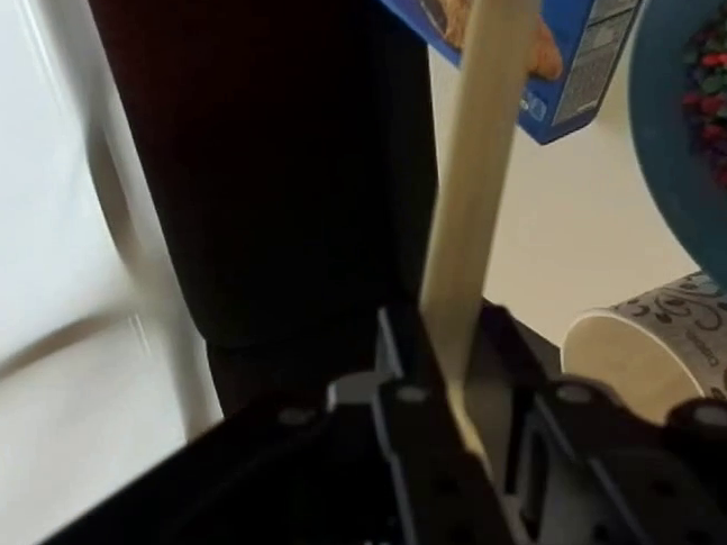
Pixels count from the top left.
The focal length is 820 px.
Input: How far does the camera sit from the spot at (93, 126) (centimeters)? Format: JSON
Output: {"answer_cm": 115.9}
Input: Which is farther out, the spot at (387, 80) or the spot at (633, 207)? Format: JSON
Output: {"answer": "spot at (387, 80)"}
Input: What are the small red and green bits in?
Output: They are in the blue round dish.
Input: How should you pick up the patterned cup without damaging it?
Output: Grip it gently around its side, because squeezing too hard could crush it.
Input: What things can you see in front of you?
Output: I can see a long pale stick-like object, a blue box, a patterned cup, a blue round dish with red and green bits in it, a large dark object and some white material.
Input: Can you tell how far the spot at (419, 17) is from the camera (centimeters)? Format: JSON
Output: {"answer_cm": 50.8}
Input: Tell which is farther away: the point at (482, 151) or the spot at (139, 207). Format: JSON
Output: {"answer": "spot at (139, 207)"}
